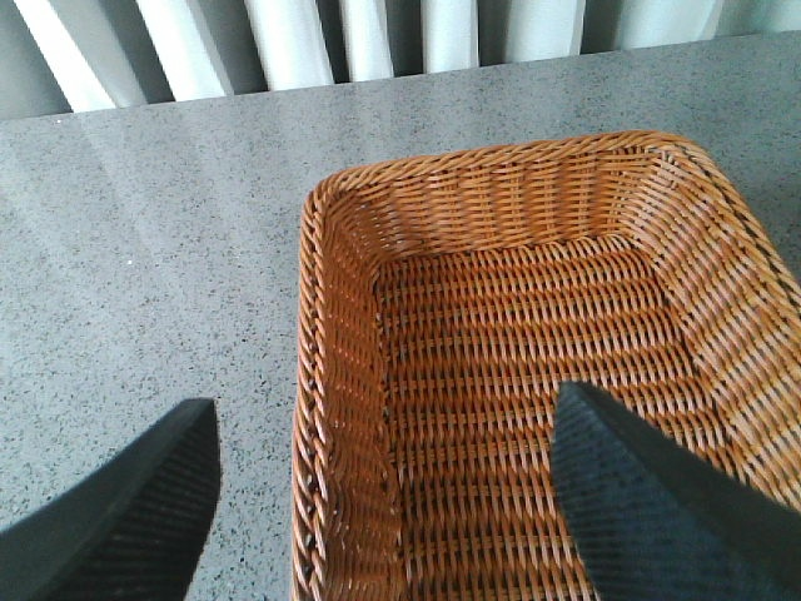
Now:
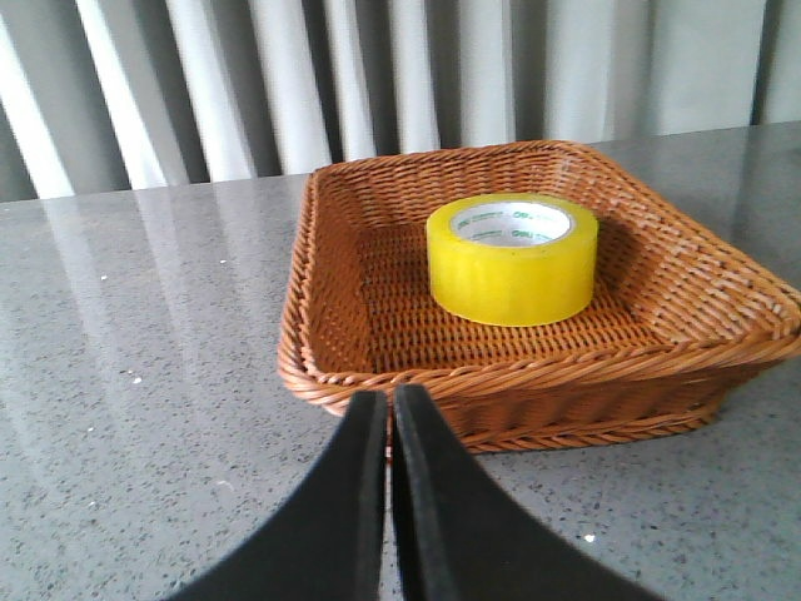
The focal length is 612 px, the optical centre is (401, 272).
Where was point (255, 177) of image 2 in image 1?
[233, 94]
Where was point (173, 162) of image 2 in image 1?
[121, 78]
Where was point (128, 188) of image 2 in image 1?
[68, 110]
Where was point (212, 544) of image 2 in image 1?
out of view
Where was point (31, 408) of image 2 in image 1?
out of view
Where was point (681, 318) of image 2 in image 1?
out of view
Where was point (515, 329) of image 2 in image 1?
hidden
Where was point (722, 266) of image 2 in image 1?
out of view
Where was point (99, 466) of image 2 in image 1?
out of view
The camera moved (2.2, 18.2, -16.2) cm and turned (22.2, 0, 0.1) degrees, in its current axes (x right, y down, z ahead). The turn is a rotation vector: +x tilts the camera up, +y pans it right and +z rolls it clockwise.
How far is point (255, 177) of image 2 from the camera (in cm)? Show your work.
In image 1: (233, 94)
Lens distortion: small
With the camera's turn undone = (233, 94) rotated by (-22.2, 0, -0.1) degrees = (239, 336)
Parallax in y = 336 - 177 = 159 px
Pixels from centre = 336 - 272 = 64 px
Depth = (focal length * move down - pixels from centre * move ahead) / parallax = (612 * 18.2 - 64 * (-16.2)) / 159 = (11138.4 - (-1036.8)) / 159 = 12175.2 / 159 = 76.6 cm
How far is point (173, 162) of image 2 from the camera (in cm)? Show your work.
In image 1: (121, 78)
Lens distortion: small
With the camera's turn undone = (121, 78) rotated by (-22.2, 0, -0.1) degrees = (133, 322)
Parallax in y = 322 - 162 = 160 px
Pixels from centre = 322 - 272 = 50 px
Depth = (focal length * move down - pixels from centre * move ahead) / parallax = (612 * 18.2 - 50 * (-16.2)) / 160 = (11138.4 - (-810)) / 160 = 11948.4 / 160 = 74.7 cm
